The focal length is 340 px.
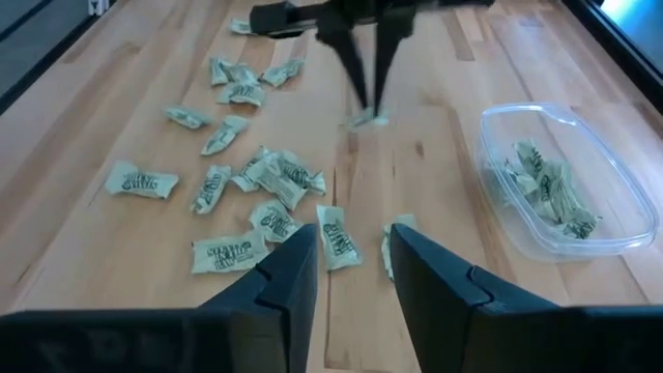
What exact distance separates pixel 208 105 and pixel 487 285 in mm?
362

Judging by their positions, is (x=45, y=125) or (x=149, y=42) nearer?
(x=45, y=125)

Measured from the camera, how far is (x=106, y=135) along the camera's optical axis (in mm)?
340

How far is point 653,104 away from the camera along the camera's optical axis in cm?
38.3

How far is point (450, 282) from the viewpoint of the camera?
0.069 metres

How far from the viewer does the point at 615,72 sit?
42.3 centimetres

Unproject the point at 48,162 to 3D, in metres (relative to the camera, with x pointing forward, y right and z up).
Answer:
(0.316, -0.266, 0.022)

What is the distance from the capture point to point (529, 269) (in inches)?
10.02

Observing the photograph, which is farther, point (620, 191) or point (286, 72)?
point (286, 72)

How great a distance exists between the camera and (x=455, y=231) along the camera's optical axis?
27.5 centimetres

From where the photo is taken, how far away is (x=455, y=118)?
1.186 ft

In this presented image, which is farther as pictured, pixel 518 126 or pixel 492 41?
pixel 492 41

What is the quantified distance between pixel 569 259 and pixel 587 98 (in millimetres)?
232

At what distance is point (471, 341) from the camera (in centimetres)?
6.1

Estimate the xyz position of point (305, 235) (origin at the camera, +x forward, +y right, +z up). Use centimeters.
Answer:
(9.4, -0.7, -1.4)

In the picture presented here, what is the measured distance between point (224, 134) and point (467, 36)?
367 mm

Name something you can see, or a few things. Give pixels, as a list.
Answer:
- clear bin [559, 187]

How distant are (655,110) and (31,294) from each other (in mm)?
617
